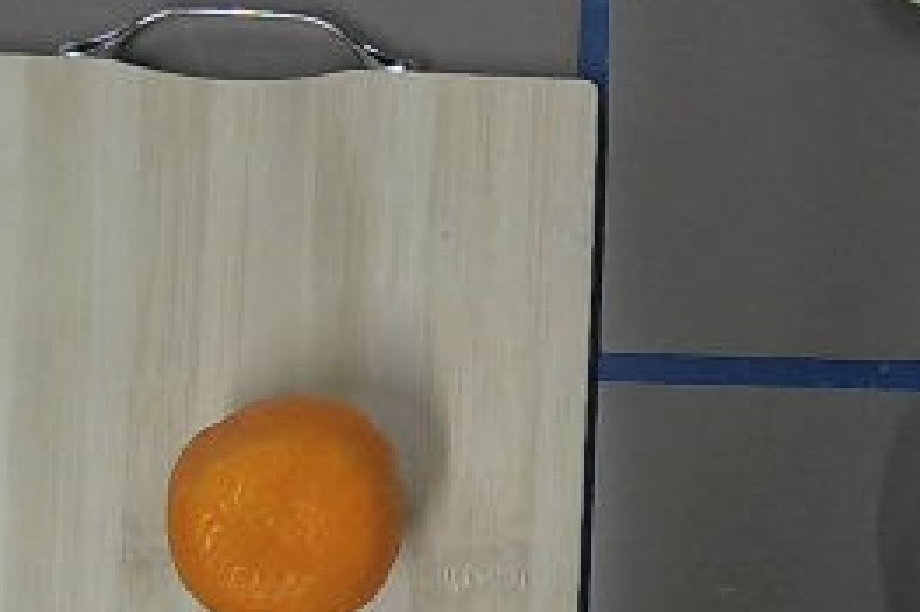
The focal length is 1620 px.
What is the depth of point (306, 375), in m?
0.538
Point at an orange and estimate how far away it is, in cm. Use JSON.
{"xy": [285, 505], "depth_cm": 47.0}
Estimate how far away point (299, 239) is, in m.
0.537
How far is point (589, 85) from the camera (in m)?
0.539
